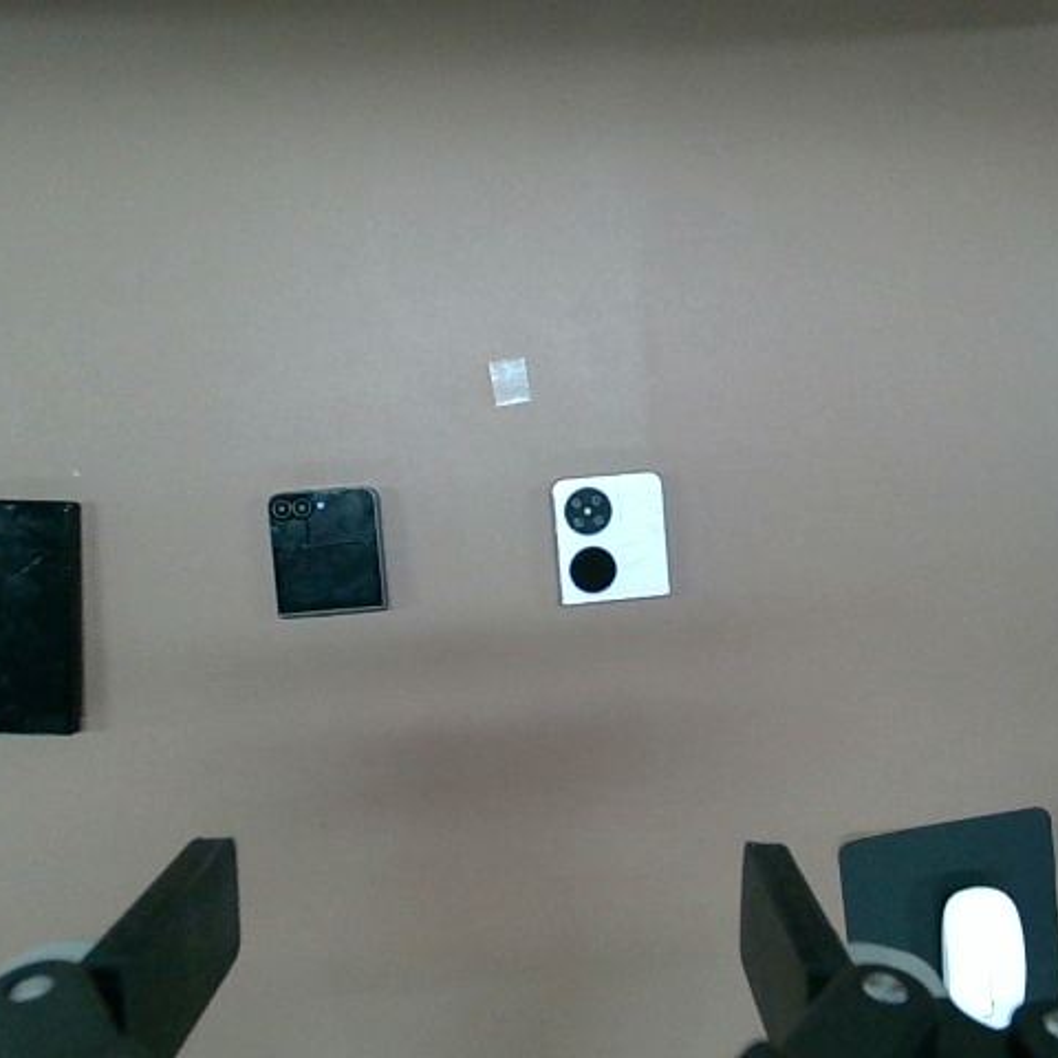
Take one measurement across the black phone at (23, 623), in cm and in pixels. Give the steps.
True size ~ 15.5 cm
Edges: (23, 501), (23, 732)
Size in the image = 732 - 501 = 231 px
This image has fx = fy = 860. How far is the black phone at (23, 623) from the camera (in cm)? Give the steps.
Distance from the camera = focal length * true size / size in the image = 860 * 15.5 / 231 = 57.7 cm
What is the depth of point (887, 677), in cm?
61.0
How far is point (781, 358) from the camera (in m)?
0.585
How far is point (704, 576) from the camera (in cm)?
59.6
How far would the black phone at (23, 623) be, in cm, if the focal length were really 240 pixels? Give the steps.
Distance from the camera = focal length * true size / size in the image = 240 * 15.5 / 231 = 16.1 cm
